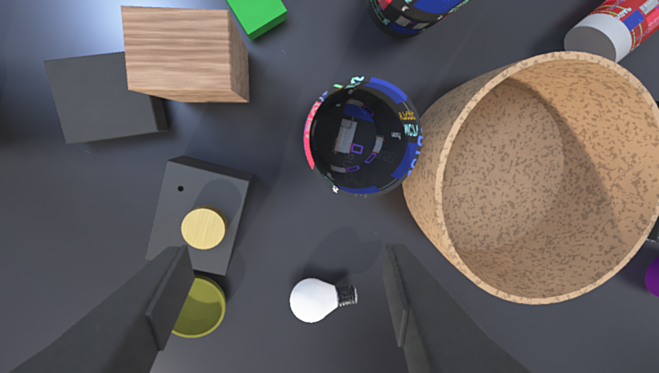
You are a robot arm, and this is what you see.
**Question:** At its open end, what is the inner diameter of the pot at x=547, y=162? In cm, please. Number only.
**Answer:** 16

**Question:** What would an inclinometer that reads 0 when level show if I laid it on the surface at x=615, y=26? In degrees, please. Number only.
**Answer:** 23

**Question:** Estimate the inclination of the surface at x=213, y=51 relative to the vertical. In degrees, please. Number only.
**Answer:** 90

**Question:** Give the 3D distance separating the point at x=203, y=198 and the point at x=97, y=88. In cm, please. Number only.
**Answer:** 10

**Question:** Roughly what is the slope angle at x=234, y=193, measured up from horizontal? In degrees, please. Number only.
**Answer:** 0

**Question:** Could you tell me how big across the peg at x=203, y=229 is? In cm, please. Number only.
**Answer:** 3

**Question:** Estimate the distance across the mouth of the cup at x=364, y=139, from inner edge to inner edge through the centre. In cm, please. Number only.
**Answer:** 7

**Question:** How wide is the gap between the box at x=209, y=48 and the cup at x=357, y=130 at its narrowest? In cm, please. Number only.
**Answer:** 4

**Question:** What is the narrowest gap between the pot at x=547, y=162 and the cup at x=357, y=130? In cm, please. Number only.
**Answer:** 1

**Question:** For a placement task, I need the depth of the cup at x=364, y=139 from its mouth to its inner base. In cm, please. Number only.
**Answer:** 7

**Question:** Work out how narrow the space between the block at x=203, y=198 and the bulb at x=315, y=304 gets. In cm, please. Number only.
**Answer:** 6

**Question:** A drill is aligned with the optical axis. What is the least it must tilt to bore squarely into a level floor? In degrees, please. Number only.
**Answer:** 12

